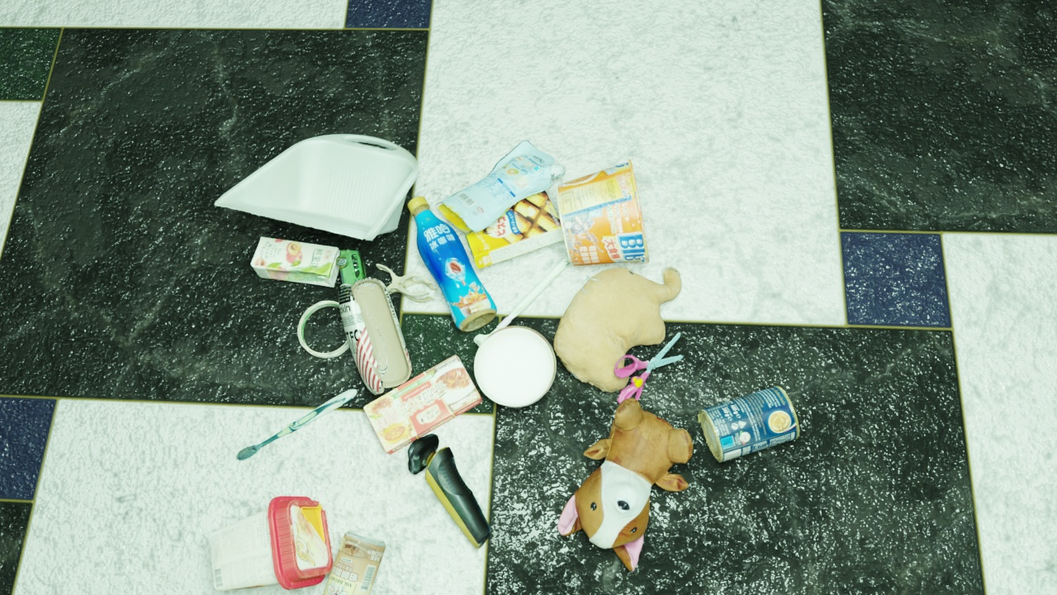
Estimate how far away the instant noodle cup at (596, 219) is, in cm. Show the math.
Endpoints: (593, 173), (610, 263)
Actual size ≈ 13.2 cm
Size in pixels = √((610 - 593)² + (263 - 173)²) = 92 px
Focal length ≈ 760 px
Depth = focal length × actual size / size in pixels = 760 × 13.2 / 92 = 109.0 cm
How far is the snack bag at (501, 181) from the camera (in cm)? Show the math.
Endpoints: (454, 225), (548, 154)
Actual size ≈ 17.9 cm
Size in pixels = √((548 - 454)² + (225 - 154)²) = 118 px
Depth = focal length × actual size / size in pixels = 760 × 17.9 / 118 = 115.3 cm
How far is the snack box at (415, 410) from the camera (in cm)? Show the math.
Endpoints: (374, 430), (470, 376)
Actual size ≈ 15.7 cm
Size in pixels = √((470 - 374)² + (430 - 376)²) = 110 px
Depth = focal length × actual size / size in pixels = 760 × 15.7 / 110 = 108.5 cm
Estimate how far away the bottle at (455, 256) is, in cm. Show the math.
Endpoints: (415, 197), (481, 326)
Actual size ≈ 21.5 cm
Size in pixels = √((481 - 415)² + (326 - 197)²) = 145 px
Depth = focal length × actual size / size in pixels = 760 × 21.5 / 145 = 112.7 cm
